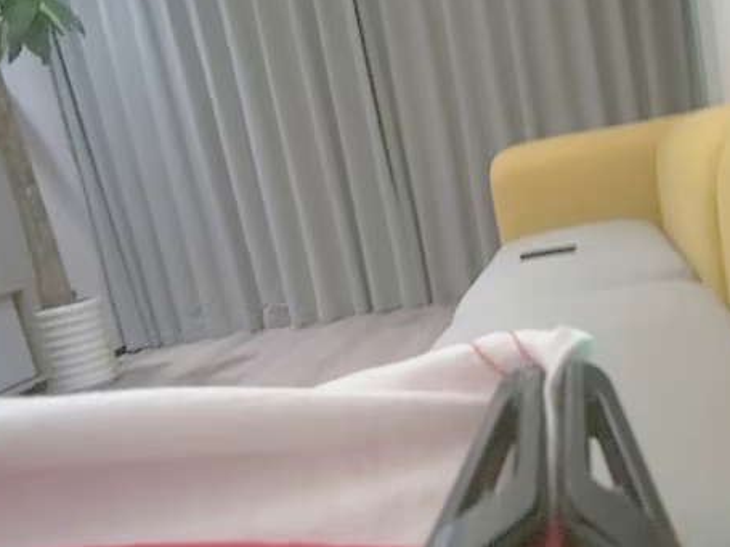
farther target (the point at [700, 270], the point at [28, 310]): point at [28, 310]
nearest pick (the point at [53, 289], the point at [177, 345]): point at [53, 289]
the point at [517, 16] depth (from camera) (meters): 3.63
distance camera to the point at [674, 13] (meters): 3.44
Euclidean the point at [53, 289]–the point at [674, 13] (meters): 2.93
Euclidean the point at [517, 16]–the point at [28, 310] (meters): 2.35
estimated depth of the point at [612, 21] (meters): 3.52
